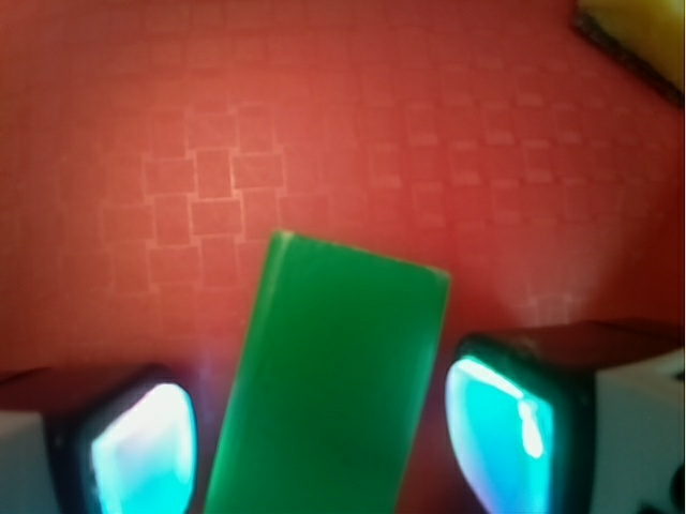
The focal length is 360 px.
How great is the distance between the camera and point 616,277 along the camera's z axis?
2.91 inches

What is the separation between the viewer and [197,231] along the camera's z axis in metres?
0.068

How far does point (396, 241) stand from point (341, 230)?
1.1 centimetres

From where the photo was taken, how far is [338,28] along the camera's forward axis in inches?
2.80

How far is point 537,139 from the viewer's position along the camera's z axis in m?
0.074

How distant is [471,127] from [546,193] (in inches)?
0.84

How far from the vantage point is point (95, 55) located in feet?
0.221

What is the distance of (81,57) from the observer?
6.7 cm

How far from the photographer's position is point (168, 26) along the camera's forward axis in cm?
6.9

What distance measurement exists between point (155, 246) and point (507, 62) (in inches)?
3.27

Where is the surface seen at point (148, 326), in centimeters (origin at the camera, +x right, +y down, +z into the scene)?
(-3.4, 1.2, 6.7)

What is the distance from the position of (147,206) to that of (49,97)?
3.1 cm

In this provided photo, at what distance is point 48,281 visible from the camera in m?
0.065

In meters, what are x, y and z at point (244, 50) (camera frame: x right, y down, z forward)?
(-0.016, -0.043, 0.070)

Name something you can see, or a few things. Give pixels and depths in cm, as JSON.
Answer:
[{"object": "green block", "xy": [327, 386], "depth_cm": 5.8}]
